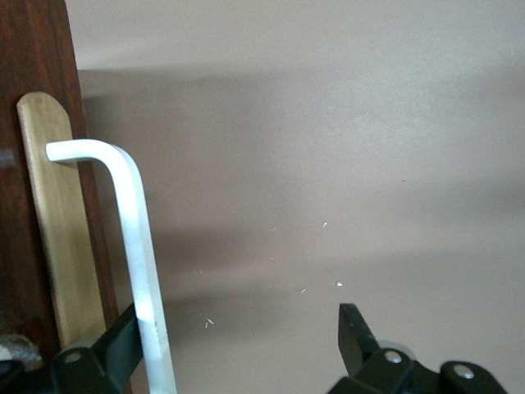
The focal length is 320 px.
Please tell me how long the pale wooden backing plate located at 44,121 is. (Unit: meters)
0.107 m
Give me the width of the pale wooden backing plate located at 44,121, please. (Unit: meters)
0.019 m
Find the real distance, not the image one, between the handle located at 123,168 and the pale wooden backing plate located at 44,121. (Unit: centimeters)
4.2 cm
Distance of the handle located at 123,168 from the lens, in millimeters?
128 mm
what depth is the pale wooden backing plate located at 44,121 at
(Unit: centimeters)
13.4 cm
